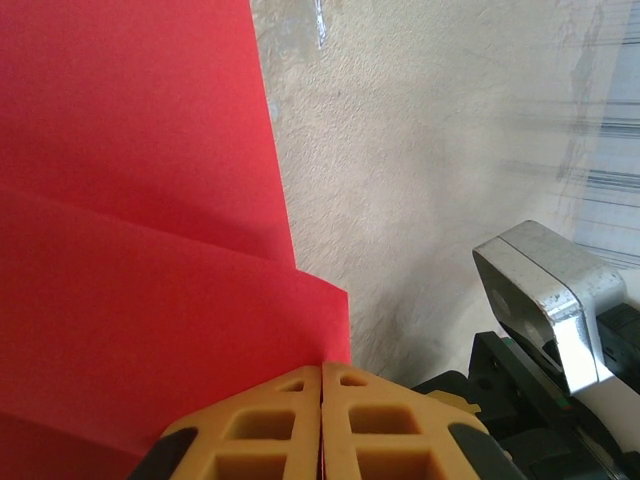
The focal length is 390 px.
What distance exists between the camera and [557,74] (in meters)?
0.27

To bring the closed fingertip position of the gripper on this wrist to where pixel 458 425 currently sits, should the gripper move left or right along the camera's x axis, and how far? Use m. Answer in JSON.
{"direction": "right", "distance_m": 0.022}

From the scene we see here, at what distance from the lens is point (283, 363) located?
8.2 cm

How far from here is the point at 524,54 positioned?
8.04 inches

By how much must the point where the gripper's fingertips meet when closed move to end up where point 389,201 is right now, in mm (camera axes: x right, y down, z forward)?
(24, -47, 40)

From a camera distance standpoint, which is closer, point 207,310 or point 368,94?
point 207,310

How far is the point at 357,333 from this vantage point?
0.14m

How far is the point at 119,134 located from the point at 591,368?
0.443ft

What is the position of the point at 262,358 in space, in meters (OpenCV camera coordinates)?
(-0.011, 0.024, 0.079)

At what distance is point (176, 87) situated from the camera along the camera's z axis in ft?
0.21

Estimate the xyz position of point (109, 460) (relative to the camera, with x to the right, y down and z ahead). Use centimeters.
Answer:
(-3.5, 3.8, 6.5)

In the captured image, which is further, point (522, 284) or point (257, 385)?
point (522, 284)

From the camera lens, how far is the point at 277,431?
7.2 centimetres

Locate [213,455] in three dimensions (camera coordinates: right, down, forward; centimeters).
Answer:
(-1.5, 3.2, 5.7)

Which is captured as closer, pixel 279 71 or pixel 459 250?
pixel 279 71

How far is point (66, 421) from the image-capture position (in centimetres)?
5.9

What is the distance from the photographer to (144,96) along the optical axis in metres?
0.06

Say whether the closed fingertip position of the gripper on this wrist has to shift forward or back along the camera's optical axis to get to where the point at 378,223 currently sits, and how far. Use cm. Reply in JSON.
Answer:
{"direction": "forward", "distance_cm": 3.8}

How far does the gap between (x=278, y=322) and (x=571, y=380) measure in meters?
0.10

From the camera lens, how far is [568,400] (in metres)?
0.14

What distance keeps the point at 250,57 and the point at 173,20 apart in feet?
0.05

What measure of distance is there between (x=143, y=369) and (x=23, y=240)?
0.03 meters

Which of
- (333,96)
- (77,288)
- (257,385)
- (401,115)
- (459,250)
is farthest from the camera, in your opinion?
(459,250)

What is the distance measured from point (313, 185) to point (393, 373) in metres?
0.11

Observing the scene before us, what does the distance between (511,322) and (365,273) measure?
2.29 inches

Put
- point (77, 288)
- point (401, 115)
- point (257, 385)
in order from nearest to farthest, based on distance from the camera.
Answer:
1. point (77, 288)
2. point (257, 385)
3. point (401, 115)

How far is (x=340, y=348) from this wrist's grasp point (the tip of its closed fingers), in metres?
0.009
